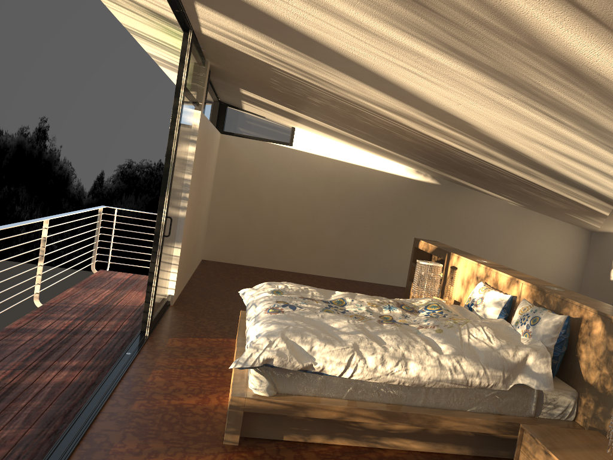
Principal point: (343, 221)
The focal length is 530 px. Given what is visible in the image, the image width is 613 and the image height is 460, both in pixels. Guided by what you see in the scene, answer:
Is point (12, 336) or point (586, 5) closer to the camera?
point (586, 5)

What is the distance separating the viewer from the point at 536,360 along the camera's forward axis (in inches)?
126

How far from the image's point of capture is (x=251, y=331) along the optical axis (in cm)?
323

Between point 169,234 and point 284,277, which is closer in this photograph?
point 169,234

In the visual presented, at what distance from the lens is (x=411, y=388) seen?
3.06m

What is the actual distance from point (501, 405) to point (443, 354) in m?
0.47

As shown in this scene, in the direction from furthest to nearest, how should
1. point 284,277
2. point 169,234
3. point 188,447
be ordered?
point 284,277 → point 169,234 → point 188,447

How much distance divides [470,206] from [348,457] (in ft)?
21.6

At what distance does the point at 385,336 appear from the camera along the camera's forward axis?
10.6ft

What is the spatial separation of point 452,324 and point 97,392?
2266 millimetres

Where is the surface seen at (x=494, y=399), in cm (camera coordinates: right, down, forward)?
(90, 106, 315)

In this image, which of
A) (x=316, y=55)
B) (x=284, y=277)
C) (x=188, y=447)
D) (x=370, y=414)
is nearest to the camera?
(x=188, y=447)

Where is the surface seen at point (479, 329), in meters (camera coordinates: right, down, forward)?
(0.89, 0.70, 3.44)

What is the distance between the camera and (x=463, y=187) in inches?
350

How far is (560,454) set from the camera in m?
2.58

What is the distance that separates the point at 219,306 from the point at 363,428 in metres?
2.99

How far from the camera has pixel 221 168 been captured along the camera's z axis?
8.21 metres

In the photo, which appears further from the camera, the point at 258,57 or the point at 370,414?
the point at 258,57

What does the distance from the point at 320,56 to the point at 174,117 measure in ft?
4.52

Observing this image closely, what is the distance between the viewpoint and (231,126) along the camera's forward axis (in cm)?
826

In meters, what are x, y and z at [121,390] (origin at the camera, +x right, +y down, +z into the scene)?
(-1.37, 1.04, 3.25)

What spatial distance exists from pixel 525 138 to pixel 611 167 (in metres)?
0.71

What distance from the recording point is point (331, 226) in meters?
8.58
